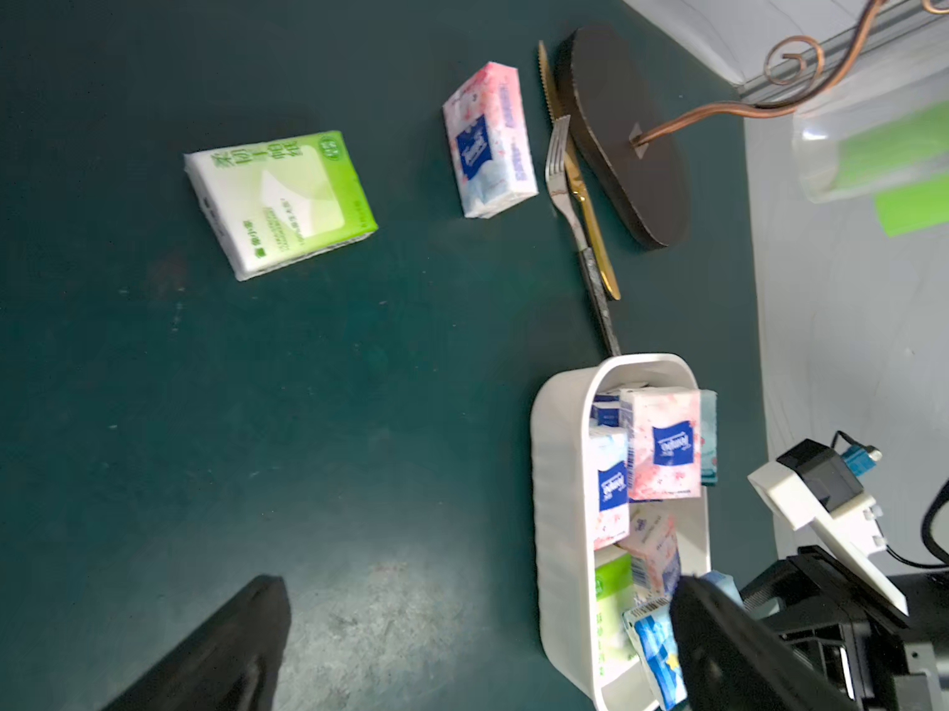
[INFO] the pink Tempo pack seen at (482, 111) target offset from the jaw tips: left 0.001 m, then up 0.102 m, then forward 0.237 m
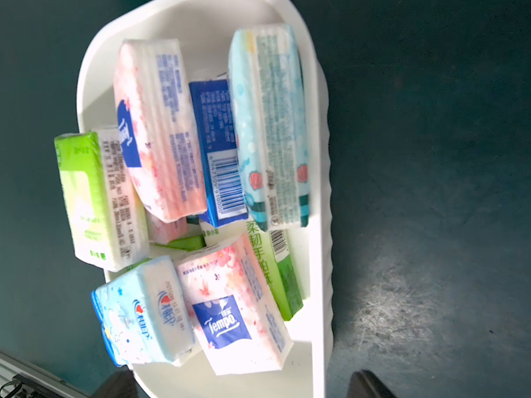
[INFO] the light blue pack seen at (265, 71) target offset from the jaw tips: right 0.008 m, then up 0.086 m, then forward 0.067 m
